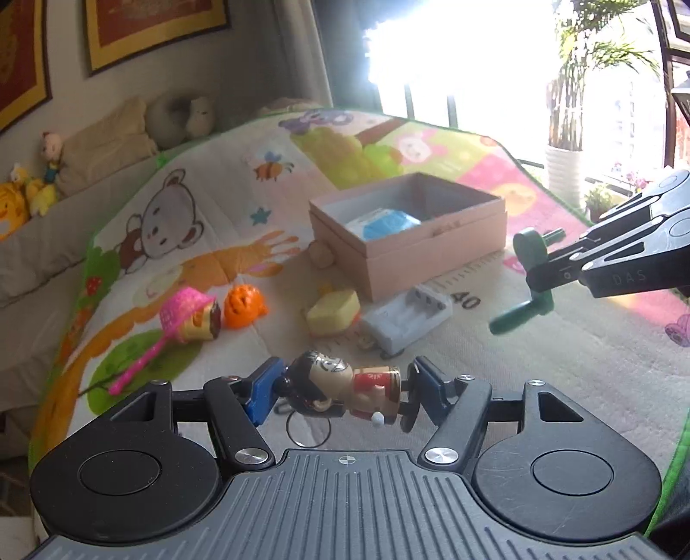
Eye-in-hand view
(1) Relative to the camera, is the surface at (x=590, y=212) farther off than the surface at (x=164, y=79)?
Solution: yes
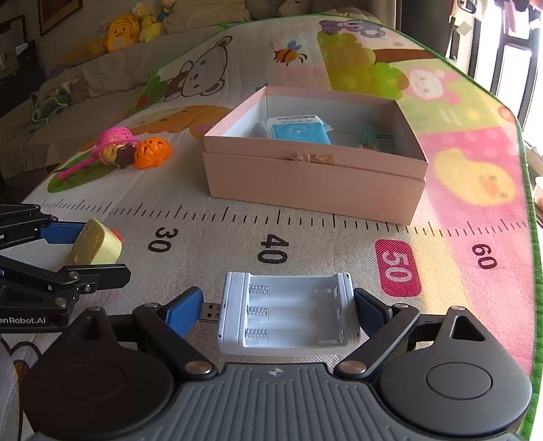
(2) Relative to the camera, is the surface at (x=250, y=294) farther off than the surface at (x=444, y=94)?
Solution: no
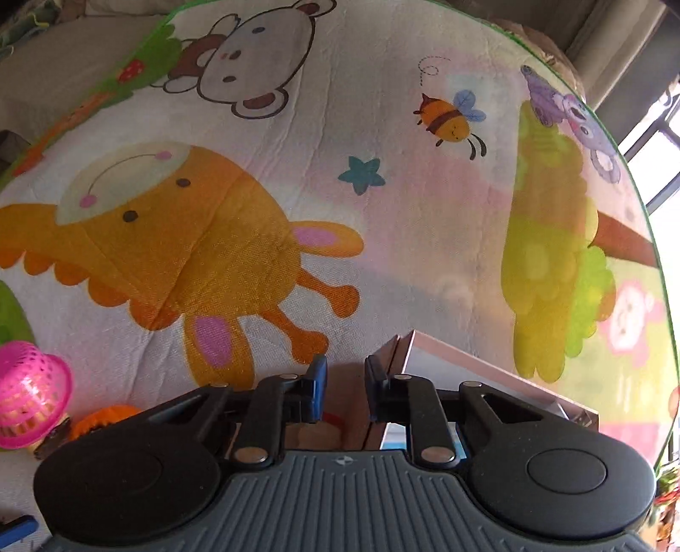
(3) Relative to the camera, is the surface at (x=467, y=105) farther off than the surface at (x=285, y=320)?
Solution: yes
